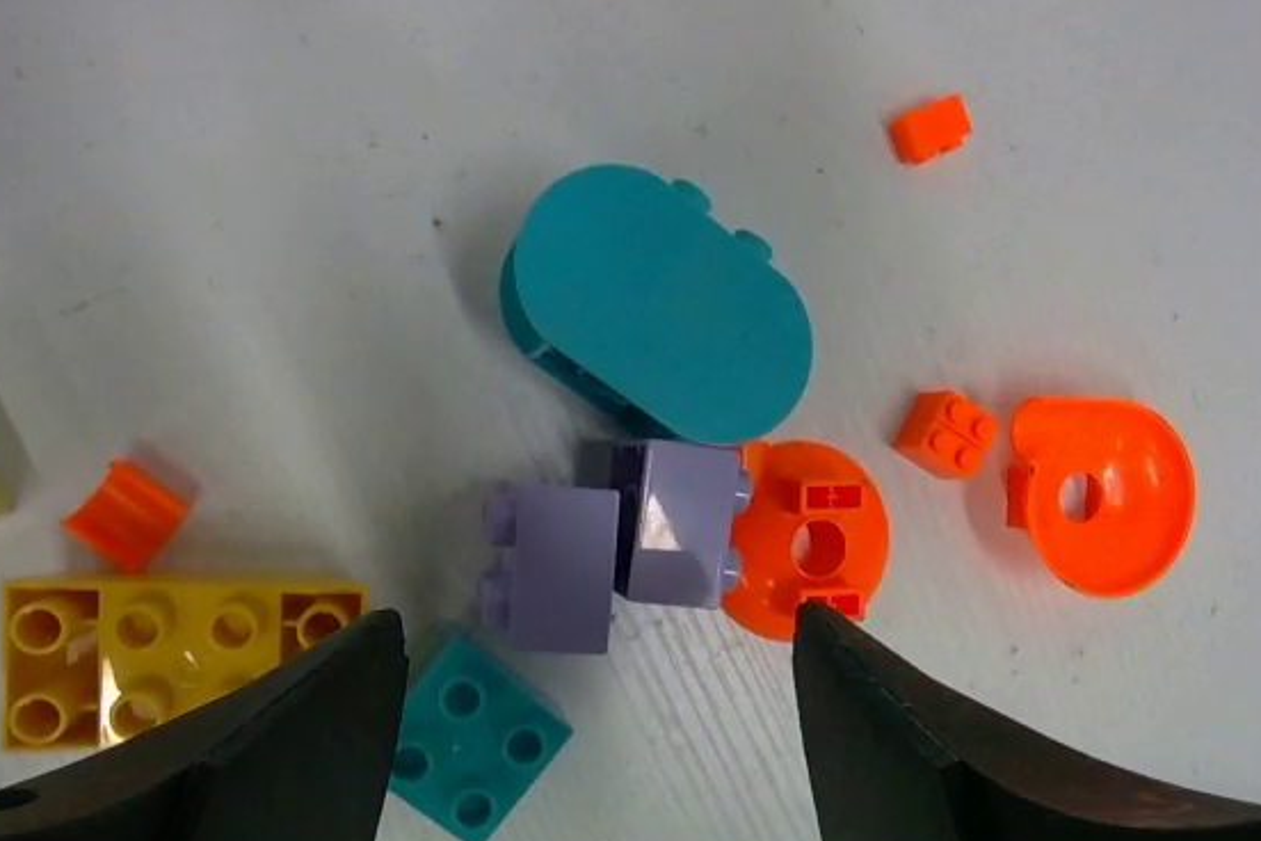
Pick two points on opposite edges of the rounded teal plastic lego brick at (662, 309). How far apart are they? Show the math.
Real span ≈ 6.2 cm
Edge pixels: (530, 213), (793, 404)
Span in pixels = √((793 - 530)² + (404 - 213)²) = 325 px
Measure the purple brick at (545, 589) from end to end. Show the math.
Real span ≈ 3.2 cm
Edge pixels: (541, 651), (552, 484)
Span in pixels = √((552 - 541)² + (651 - 484)²) = 167 px
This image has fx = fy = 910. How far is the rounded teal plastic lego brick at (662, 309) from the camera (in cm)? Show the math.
Distance from the camera = focal length · real span / span in pixels = 910 · 6.2 / 325 = 17.4 cm
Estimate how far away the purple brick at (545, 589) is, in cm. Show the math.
Distance from the camera = focal length · real span / span in pixels = 910 · 3.2 / 167 = 17.4 cm
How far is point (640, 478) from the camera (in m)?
0.174
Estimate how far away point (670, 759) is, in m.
0.210
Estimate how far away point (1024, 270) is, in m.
0.224
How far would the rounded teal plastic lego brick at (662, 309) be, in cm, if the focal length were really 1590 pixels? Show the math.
Distance from the camera = focal length · real span / span in pixels = 1590 · 6.2 / 325 = 30.3 cm
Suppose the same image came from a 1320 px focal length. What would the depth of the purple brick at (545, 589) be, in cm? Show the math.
Distance from the camera = focal length · real span / span in pixels = 1320 · 3.2 / 167 = 25.3 cm
